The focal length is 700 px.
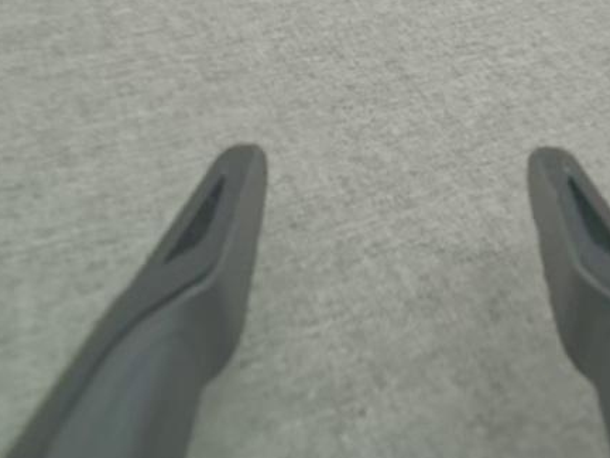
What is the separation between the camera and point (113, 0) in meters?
0.16

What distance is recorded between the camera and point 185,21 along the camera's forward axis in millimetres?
157

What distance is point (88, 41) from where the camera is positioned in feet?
0.50

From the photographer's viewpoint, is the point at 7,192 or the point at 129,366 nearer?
the point at 129,366

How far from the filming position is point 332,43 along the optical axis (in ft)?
0.50

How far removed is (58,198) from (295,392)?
54mm

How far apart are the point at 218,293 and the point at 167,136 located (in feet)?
0.18

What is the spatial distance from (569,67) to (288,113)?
0.06m

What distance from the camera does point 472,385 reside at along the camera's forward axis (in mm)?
101

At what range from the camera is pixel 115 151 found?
0.429ft

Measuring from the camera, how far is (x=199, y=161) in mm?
129

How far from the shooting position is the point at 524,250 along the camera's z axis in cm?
11.5

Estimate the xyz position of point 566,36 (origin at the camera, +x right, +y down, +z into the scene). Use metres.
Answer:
(0.062, -0.045, 0.153)

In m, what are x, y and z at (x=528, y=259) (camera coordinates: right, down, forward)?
(0.037, 0.005, 0.114)

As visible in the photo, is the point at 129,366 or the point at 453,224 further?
the point at 453,224

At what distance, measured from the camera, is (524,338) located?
0.345 ft

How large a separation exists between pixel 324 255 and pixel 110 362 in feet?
0.14

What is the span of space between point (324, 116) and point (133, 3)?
2.32 inches

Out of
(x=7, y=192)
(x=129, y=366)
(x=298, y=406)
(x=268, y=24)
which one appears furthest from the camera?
(x=268, y=24)

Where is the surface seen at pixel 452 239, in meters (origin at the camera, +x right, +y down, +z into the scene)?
(0.025, 0.002, 0.116)

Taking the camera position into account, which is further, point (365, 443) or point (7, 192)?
point (7, 192)

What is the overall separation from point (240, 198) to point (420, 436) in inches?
1.57

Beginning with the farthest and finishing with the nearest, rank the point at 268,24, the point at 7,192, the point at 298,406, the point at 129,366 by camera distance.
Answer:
the point at 268,24
the point at 7,192
the point at 298,406
the point at 129,366
